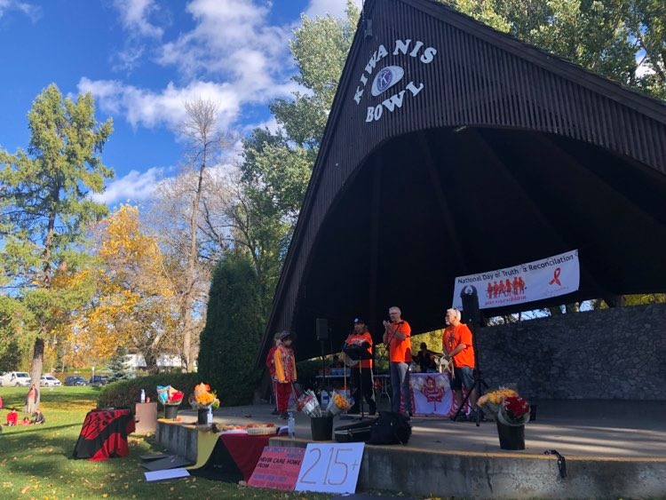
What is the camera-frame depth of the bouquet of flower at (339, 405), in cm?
651.2
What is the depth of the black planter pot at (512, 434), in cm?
500.8
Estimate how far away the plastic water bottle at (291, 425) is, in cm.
680.5
